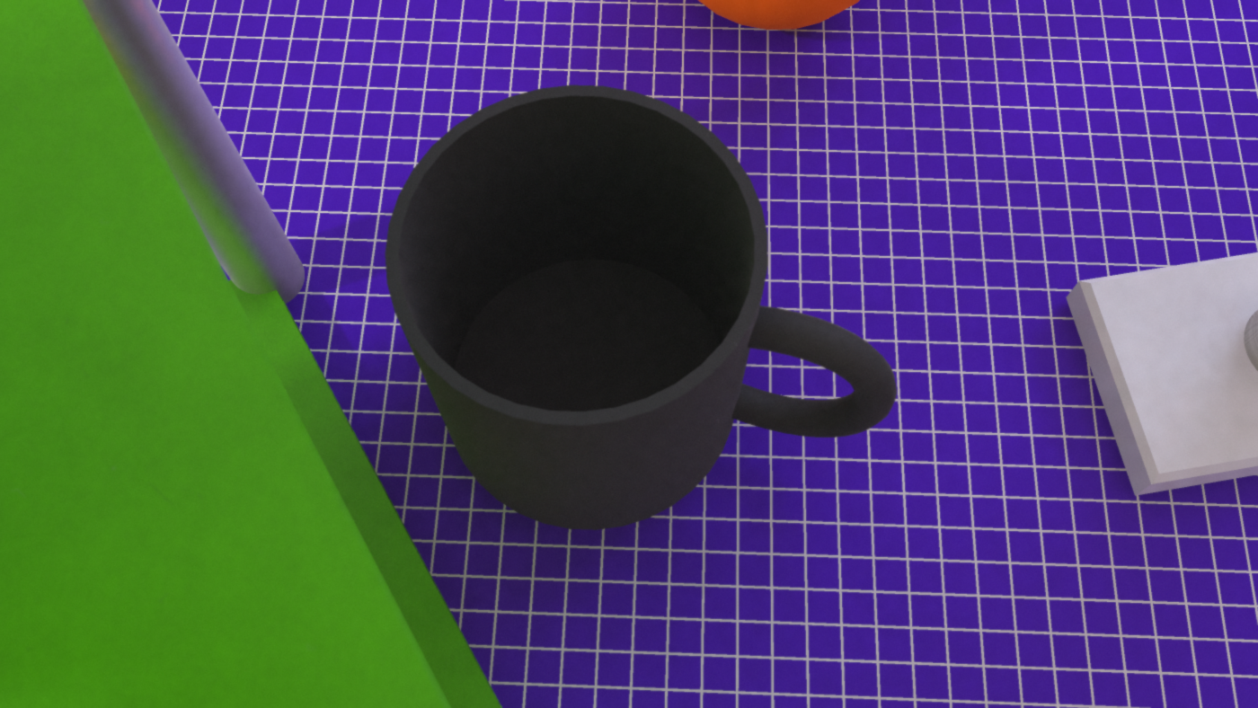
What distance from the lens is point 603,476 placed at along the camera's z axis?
0.278m

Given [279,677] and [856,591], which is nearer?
[279,677]

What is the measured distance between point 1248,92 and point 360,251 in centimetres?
28.5

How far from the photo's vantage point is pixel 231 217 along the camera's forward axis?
0.991 ft

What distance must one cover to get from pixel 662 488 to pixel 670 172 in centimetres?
8.0

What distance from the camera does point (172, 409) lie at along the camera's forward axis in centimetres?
16.5

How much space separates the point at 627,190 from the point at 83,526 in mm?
181

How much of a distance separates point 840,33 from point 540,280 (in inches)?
5.22

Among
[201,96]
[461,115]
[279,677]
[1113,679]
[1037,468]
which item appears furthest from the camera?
[461,115]

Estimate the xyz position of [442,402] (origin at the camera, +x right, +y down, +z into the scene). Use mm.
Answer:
(-43, 11, 271)

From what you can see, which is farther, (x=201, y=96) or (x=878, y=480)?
(x=878, y=480)

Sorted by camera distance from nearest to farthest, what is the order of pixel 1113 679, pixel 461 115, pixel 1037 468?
pixel 1113 679, pixel 1037 468, pixel 461 115

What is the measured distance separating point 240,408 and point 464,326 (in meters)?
0.172

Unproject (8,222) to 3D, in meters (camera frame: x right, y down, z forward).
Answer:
(-0.093, -0.020, 0.176)

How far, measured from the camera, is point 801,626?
31.2 centimetres

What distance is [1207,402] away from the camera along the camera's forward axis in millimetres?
320

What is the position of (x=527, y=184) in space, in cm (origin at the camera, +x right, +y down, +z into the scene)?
(-2.6, -4.4, 30.5)

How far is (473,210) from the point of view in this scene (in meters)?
0.299

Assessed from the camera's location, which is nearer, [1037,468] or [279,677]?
[279,677]

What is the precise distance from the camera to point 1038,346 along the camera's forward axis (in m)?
0.343

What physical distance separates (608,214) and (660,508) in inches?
3.23

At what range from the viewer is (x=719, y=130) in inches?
14.64

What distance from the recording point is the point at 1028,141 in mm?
370
